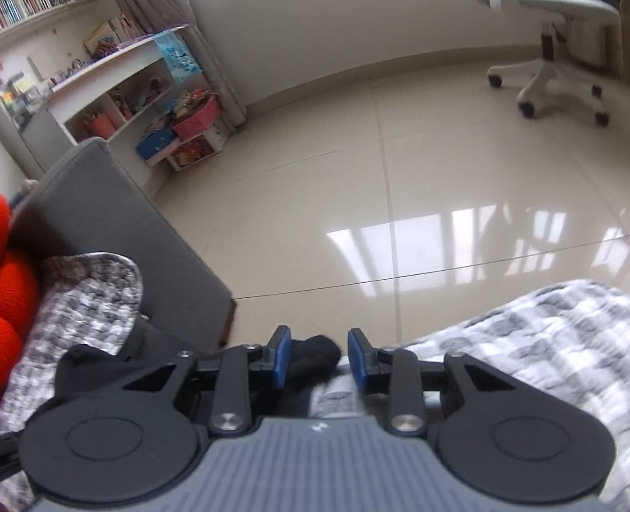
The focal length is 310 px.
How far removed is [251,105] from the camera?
1661 millimetres

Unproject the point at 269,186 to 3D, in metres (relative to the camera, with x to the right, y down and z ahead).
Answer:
(-0.165, -0.254, 1.098)

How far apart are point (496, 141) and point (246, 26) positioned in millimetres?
1392

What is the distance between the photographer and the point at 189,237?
3.580 ft

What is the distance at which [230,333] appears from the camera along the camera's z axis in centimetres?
71.7

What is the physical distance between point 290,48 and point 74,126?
1.17 m

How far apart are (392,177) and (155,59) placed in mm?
1175

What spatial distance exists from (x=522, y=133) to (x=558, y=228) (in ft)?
1.44

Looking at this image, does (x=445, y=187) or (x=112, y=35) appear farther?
(x=112, y=35)

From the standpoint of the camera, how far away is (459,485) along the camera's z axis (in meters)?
0.04

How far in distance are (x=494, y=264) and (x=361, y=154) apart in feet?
2.02

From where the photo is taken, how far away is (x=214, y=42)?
1.36 metres

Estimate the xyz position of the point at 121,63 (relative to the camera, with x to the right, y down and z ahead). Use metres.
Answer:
(-0.764, -0.761, 0.844)

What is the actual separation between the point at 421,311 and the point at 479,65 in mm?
1454

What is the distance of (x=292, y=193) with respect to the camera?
1.01 metres

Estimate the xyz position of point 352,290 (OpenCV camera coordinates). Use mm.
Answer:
(83, 77, 670)

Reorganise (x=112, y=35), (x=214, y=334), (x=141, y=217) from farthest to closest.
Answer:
1. (x=112, y=35)
2. (x=214, y=334)
3. (x=141, y=217)

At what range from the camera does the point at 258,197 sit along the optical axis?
107.7cm

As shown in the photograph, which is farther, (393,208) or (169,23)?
(169,23)

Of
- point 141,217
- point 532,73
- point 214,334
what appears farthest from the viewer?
point 532,73

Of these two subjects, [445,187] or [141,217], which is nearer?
[141,217]

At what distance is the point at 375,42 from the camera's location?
52.12 inches

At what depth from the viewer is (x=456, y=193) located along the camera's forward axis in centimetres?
73.3
